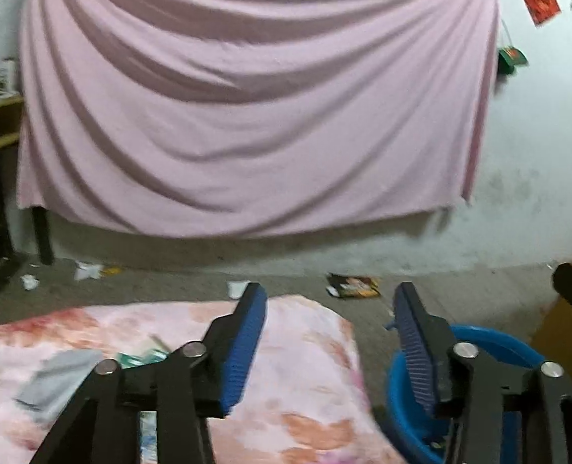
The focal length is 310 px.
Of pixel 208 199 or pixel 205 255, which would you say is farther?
pixel 205 255

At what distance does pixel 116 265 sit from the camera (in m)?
1.15

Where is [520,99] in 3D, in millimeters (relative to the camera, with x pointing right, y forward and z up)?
(1076, 1032, 609)

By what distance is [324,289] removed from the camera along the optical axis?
122.2 cm

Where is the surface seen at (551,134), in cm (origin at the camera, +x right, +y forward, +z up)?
(137.8, 112.0, 50.2)

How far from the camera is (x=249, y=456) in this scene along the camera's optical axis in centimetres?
18.8

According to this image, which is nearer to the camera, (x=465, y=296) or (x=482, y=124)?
(x=482, y=124)

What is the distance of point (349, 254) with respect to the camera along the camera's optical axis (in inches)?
49.84

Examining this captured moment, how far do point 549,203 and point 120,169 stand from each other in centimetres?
209.1

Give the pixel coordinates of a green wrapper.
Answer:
[144,358]

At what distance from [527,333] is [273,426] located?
1312 mm

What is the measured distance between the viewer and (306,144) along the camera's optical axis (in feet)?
3.25

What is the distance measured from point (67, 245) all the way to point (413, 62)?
153.7 cm

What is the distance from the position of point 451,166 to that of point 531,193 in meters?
0.70

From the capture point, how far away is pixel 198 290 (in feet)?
3.66

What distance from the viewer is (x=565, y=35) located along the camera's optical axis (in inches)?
34.36

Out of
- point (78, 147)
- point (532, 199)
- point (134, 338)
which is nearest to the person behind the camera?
point (134, 338)

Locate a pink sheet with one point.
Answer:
(250,94)

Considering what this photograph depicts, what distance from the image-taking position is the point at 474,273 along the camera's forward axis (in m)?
1.40

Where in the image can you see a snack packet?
(354, 286)

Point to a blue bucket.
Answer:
[401,381]

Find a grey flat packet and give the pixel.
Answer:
(56,378)

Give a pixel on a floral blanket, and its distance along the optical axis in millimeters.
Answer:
(305, 421), 222 millimeters
